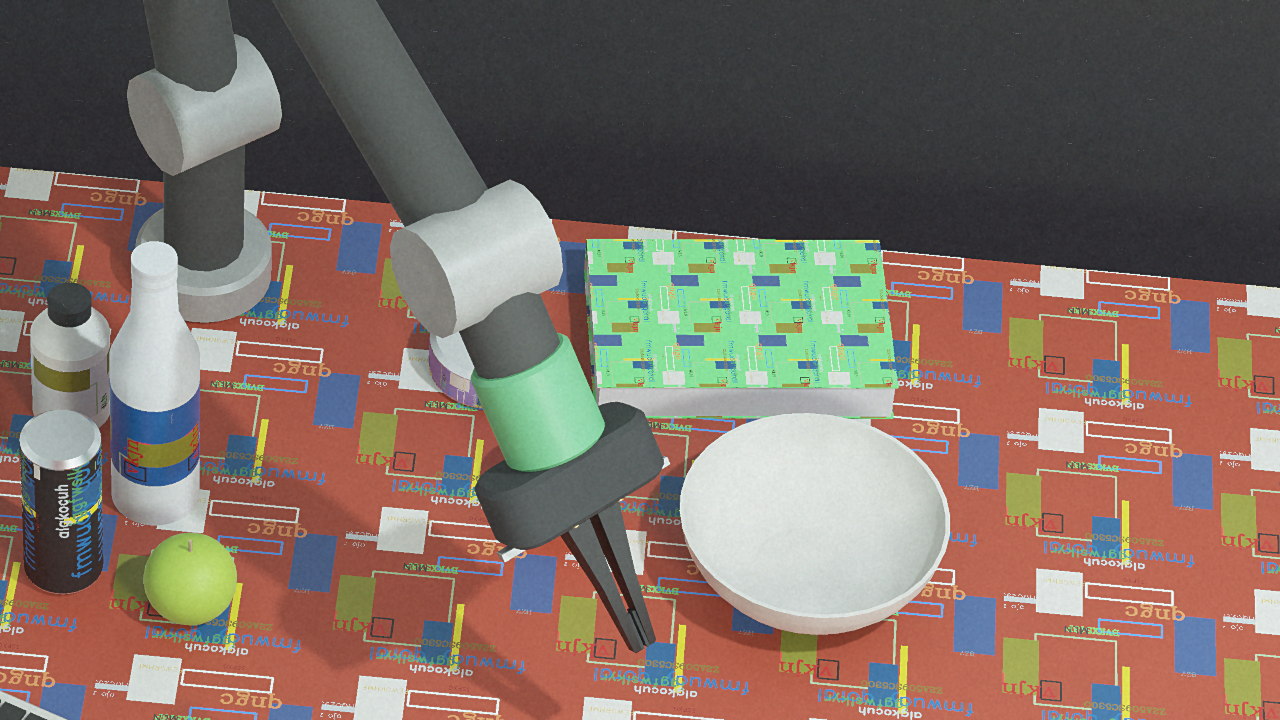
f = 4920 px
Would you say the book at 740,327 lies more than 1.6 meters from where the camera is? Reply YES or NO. YES
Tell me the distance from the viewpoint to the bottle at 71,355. 3.35 meters
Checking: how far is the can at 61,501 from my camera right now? 3.23 meters
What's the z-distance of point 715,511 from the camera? 3.36 meters
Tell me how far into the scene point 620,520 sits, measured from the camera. 3.11 meters
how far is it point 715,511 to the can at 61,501 0.45 meters
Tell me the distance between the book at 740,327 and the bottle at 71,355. 0.47 meters
